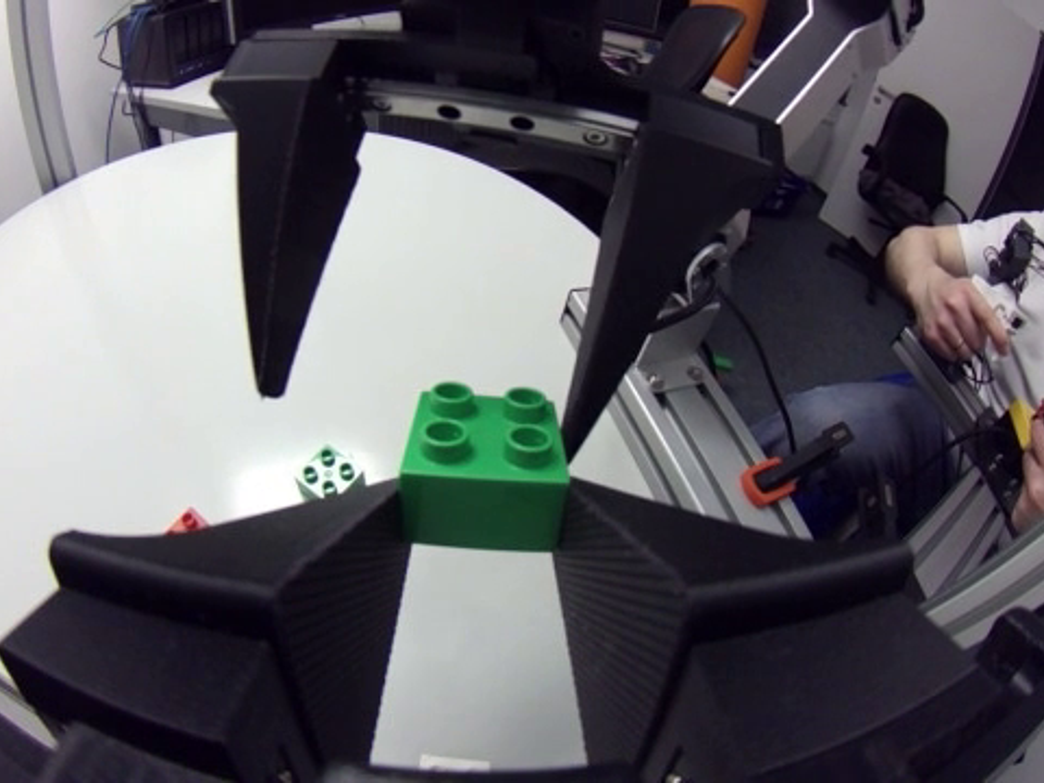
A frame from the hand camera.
How broad is the lime-green brick near (483, 475) (metres)? Roughly is fine. Number only. 0.03
